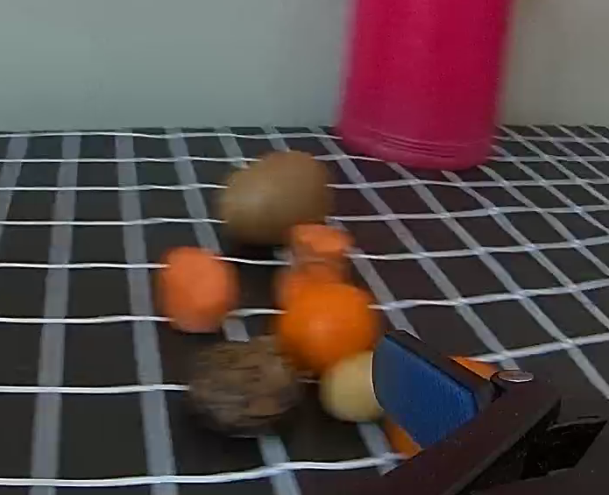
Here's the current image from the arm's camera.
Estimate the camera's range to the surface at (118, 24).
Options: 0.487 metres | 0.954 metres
0.487 metres
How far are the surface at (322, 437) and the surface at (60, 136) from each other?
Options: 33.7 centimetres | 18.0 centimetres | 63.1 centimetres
33.7 centimetres
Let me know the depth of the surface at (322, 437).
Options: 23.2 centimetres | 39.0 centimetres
23.2 centimetres
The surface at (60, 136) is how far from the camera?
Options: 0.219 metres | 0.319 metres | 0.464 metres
0.464 metres
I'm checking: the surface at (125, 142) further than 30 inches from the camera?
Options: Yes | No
No
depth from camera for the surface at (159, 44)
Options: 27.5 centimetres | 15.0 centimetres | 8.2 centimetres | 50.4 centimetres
50.4 centimetres
